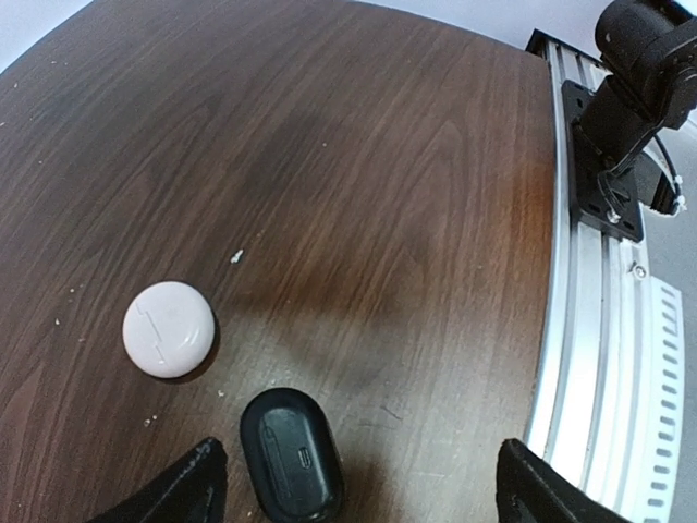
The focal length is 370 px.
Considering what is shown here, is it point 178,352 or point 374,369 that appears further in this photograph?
point 374,369

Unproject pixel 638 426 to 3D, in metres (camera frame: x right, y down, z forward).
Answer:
(0.175, 0.095, 0.168)

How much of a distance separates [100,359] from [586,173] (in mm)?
354

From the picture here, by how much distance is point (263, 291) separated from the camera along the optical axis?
193 millimetres

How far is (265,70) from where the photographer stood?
0.928 feet

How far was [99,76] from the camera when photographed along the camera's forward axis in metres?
0.28

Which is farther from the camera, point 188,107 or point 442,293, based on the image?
point 188,107

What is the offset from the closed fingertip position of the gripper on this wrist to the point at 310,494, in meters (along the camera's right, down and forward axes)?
(-0.021, 0.038, 0.039)

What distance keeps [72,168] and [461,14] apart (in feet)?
1.51

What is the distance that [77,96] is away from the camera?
26.5 cm

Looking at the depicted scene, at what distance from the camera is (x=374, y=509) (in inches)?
5.84

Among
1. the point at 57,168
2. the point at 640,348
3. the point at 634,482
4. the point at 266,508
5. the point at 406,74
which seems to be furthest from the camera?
the point at 406,74

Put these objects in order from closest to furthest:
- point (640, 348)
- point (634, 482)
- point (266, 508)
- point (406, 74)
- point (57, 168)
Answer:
point (266, 508)
point (634, 482)
point (640, 348)
point (57, 168)
point (406, 74)

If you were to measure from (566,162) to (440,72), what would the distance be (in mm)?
141

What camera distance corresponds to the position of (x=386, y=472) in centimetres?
15.7

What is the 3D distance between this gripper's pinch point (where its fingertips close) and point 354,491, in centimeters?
7.7

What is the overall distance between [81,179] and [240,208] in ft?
0.47

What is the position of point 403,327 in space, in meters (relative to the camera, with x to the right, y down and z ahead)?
(0.024, 0.029, 0.190)

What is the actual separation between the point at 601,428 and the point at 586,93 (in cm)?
33.2

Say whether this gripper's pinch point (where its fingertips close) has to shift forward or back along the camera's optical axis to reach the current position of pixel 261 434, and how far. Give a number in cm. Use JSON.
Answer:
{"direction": "forward", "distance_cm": 4.9}

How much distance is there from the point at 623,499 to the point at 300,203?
0.27 meters

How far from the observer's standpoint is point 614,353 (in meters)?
0.19

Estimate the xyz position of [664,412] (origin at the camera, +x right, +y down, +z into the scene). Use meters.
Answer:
(0.203, 0.092, 0.172)

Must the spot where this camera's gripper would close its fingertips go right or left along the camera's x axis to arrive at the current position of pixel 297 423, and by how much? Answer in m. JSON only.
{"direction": "left", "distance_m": 0.027}

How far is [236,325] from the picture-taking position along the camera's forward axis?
184 millimetres

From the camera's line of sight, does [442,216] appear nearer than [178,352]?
No

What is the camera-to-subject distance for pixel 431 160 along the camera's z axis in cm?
24.6
